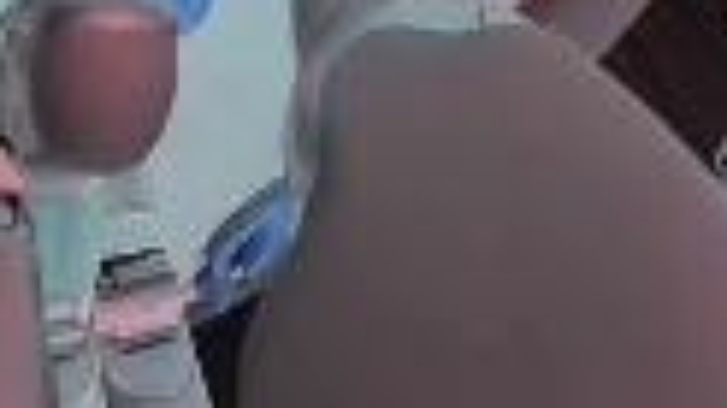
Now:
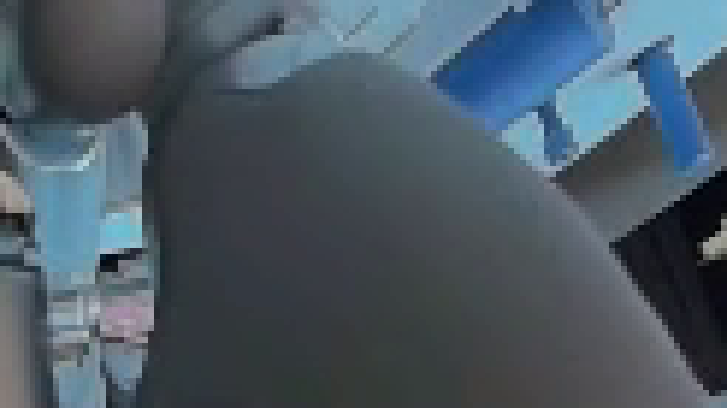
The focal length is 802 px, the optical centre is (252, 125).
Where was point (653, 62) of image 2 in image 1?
out of view
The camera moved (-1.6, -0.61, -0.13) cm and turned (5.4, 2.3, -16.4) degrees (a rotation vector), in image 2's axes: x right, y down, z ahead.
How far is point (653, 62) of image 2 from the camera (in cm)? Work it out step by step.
Match in image 1: out of view, so can't triangulate
Depth by eye: about 28.5 cm
